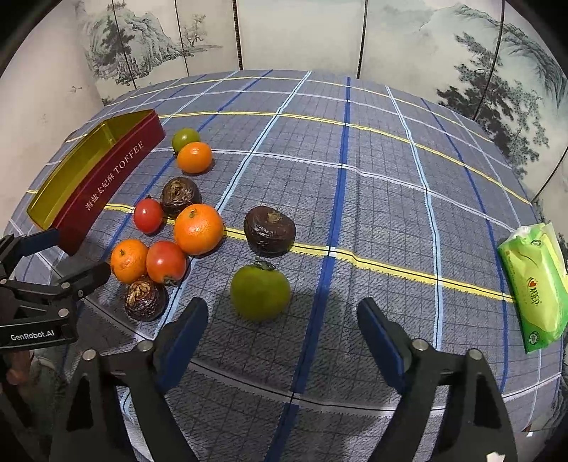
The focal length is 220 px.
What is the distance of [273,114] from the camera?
11.54 inches

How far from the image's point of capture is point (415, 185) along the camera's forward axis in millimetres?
210

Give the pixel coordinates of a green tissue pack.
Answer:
(536, 284)

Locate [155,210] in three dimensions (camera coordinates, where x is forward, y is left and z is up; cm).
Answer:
(16.9, 11.3, 2.8)

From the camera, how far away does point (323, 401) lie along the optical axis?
0.11 metres

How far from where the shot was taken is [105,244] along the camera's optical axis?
17.6cm

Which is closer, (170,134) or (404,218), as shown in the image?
(404,218)

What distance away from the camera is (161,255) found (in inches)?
5.49

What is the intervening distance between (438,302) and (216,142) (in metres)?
0.30

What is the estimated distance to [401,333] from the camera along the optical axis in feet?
0.24

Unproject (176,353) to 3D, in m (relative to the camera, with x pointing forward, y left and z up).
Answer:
(0.069, 0.041, -0.043)

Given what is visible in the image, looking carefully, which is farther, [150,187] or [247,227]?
[150,187]

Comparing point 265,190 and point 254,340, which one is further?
point 265,190

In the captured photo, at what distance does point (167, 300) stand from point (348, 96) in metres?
0.44

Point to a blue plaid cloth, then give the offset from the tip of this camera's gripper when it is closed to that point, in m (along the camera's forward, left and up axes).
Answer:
(373, 178), offset (0.085, -0.096, 0.105)

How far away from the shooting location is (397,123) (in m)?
0.29

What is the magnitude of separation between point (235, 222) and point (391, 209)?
14.6 centimetres

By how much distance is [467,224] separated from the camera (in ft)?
0.60

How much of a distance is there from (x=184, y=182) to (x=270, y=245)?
0.351ft

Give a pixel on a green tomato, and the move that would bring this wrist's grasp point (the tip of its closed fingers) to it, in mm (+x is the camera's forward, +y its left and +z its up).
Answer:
[260, 293], offset (-4, 14, 6)
